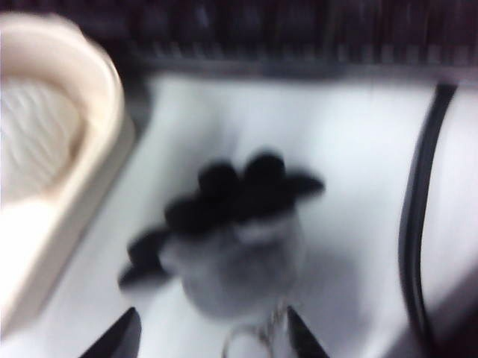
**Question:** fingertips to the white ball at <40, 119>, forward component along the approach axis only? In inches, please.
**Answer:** roughly 3.9 inches

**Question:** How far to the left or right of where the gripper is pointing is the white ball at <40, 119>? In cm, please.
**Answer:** 9.7 centimetres left

